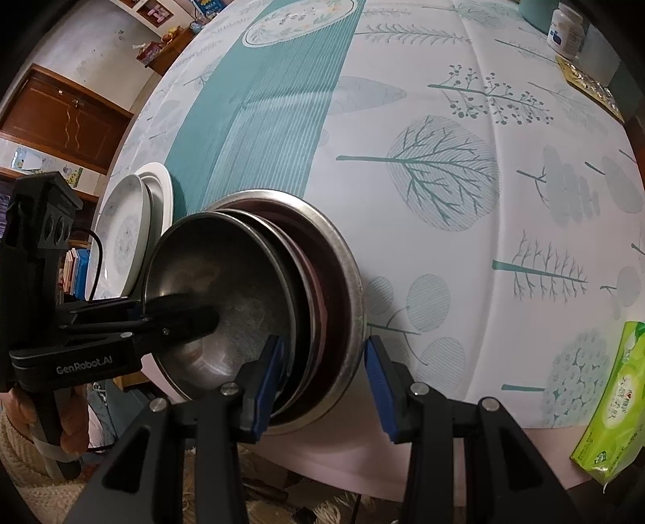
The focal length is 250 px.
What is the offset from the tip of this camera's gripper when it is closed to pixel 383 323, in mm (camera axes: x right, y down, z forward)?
(37, -7, 24)

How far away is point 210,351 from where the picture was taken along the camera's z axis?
14.6cm

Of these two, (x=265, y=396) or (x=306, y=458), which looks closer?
(x=265, y=396)

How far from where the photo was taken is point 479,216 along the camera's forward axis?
0.455 feet

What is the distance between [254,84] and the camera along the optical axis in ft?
0.716

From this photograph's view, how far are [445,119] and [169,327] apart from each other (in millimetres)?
244

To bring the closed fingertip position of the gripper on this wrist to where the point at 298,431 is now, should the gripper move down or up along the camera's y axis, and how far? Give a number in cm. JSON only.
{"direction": "down", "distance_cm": 8.3}

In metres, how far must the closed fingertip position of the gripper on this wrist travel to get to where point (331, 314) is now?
0.019

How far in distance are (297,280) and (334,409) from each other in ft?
0.339

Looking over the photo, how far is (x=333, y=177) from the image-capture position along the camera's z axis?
0.174 metres

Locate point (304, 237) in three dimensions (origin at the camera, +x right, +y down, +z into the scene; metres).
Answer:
(-0.010, -0.021, 0.127)

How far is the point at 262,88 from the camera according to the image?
0.697ft

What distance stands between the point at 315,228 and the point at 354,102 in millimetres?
142

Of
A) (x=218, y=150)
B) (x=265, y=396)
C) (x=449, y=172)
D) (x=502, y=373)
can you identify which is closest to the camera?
(x=265, y=396)

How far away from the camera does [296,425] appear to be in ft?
0.376

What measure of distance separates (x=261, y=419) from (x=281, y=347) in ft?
0.146

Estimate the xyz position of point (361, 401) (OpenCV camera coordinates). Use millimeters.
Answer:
(26, 84, 152)

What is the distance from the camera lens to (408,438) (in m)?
0.062

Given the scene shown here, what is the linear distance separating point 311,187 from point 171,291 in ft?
0.413

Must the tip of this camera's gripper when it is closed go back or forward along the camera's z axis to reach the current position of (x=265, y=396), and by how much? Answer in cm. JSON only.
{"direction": "back", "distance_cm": 5.2}

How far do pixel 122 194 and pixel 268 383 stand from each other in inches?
13.48

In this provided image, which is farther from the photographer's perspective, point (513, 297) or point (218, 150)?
point (218, 150)

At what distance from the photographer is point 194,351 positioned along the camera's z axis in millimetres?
143

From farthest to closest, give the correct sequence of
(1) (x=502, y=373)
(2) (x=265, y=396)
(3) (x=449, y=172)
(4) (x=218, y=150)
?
(4) (x=218, y=150)
(3) (x=449, y=172)
(1) (x=502, y=373)
(2) (x=265, y=396)

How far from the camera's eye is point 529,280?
123mm

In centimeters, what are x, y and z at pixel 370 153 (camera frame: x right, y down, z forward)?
(3.5, -9.3, 16.7)

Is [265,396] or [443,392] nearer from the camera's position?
[265,396]
